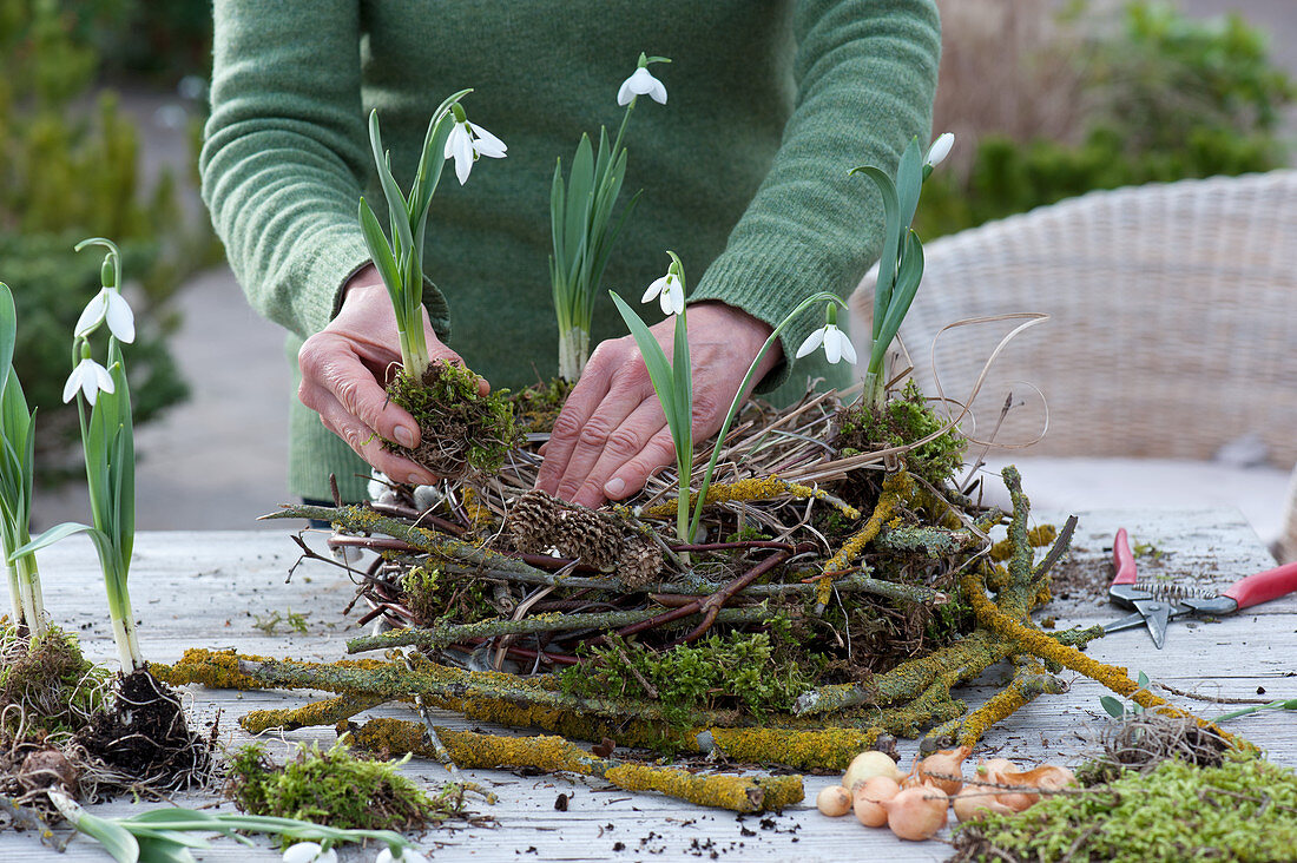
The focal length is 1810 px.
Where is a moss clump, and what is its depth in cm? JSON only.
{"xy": [695, 677], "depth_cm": 89.9}
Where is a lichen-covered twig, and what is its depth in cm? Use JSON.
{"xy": [580, 762], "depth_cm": 89.1}
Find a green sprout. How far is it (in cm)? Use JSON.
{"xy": [104, 448], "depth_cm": 86.8}
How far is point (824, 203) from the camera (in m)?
1.088
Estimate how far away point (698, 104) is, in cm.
128.4
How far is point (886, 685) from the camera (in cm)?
92.8
